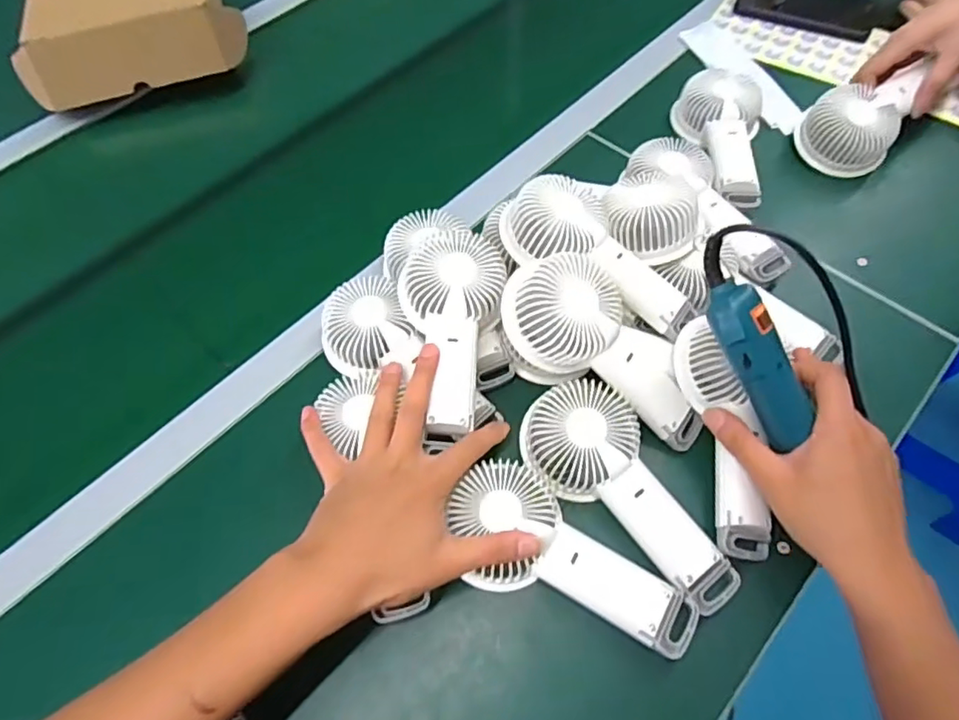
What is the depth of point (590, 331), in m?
0.41
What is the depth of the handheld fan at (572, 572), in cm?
39.0
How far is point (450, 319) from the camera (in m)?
0.43
